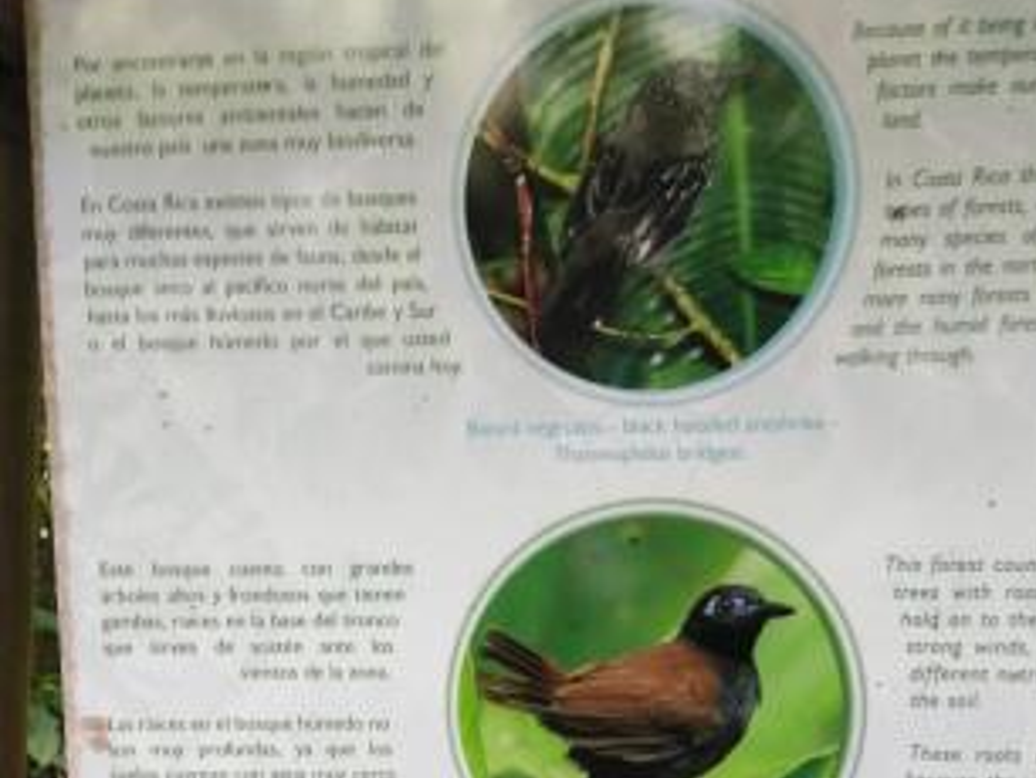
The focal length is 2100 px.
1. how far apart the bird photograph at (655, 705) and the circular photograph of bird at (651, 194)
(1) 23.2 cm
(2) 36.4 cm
1
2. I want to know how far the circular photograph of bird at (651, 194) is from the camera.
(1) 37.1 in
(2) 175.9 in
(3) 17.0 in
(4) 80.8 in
1
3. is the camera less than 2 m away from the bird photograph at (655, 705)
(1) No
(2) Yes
2
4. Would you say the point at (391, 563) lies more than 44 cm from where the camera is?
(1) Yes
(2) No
1
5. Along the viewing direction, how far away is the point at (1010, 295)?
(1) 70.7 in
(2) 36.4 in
2
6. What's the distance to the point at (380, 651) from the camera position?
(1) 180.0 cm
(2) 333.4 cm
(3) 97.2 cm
3
